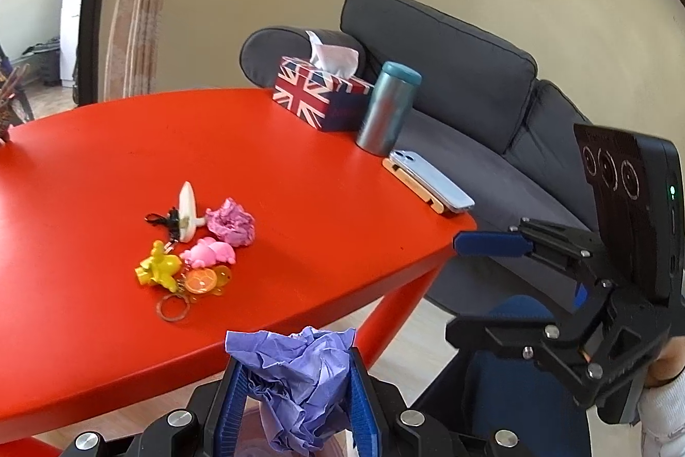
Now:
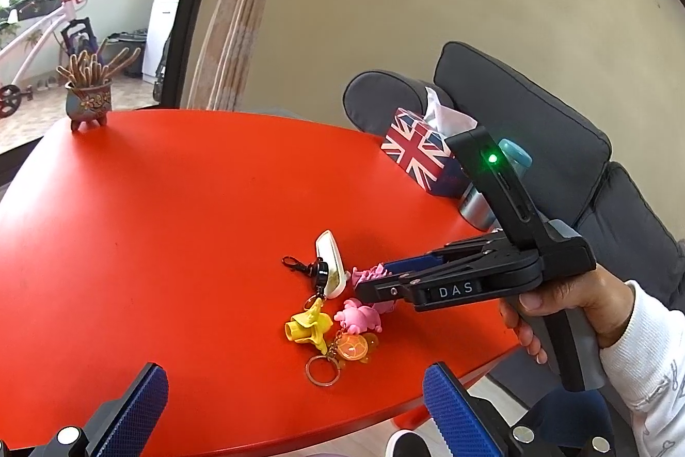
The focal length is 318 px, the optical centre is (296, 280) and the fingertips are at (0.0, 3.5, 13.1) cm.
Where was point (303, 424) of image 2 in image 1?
[152, 358]
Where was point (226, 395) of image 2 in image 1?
[88, 342]
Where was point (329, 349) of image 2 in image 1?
[178, 287]
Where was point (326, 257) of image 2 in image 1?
[182, 206]
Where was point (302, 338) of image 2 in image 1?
[149, 280]
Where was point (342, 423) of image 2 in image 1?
[193, 354]
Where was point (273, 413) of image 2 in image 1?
[126, 353]
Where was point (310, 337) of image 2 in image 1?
[153, 278]
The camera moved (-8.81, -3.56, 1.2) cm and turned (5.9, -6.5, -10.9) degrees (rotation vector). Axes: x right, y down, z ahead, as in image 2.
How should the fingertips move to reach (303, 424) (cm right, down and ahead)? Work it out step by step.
Match in image 1: (152, 358)
Lens distortion: too large to triangulate
Estimated depth ≈ 18.8 cm
Right of the camera ≈ 0.5 cm
Down from the camera ≈ 9.1 cm
Offset = (right, down, depth) − fingertips = (0.5, 9.1, 18.8) − (0.0, 3.5, 13.1) = (0.5, 5.6, 5.7) cm
Between the fingers? no
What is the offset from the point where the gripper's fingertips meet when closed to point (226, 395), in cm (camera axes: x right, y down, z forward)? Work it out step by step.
Match in image 1: (88, 342)
Lens distortion: too large to triangulate
Estimated depth ≈ 18.7 cm
Right of the camera ≈ -4.4 cm
Down from the camera ≈ 7.2 cm
Offset = (right, down, depth) − fingertips = (-4.4, 7.2, 18.7) − (0.0, 3.5, 13.1) = (-4.4, 3.7, 5.6) cm
Between the fingers? no
